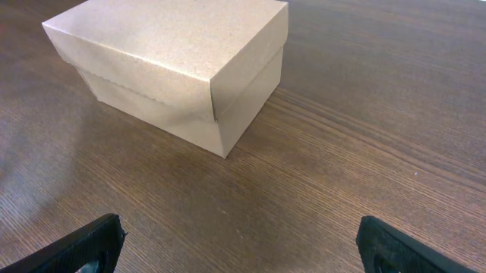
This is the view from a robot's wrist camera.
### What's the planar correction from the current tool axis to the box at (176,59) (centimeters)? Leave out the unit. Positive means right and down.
(-4.9, -4.7)

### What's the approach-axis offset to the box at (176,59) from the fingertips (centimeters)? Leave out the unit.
11.9

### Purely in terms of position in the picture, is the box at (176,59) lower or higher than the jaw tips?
higher

